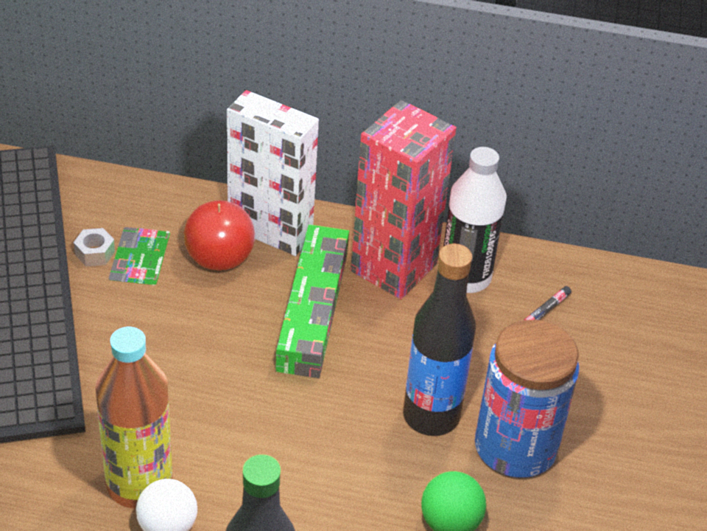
depth at point (x=165, y=389): 1.30 m
estimated depth of the box at (x=401, y=198): 1.50 m
estimated depth of the jar at (x=526, y=397): 1.34 m
